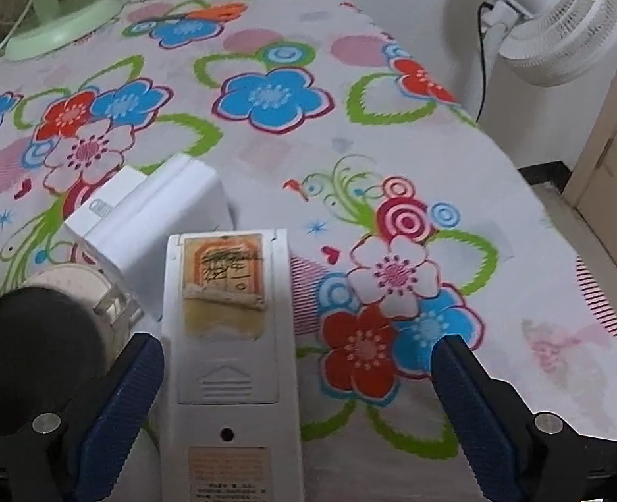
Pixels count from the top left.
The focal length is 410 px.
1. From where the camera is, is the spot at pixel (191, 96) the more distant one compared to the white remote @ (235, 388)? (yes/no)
yes
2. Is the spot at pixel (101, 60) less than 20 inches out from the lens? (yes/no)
yes
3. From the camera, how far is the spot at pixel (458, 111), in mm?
252 millimeters
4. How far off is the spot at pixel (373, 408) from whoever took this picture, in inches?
5.6 inches
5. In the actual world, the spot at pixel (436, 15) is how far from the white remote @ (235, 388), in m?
0.767 meters
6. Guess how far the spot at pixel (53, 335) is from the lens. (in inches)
5.0 inches
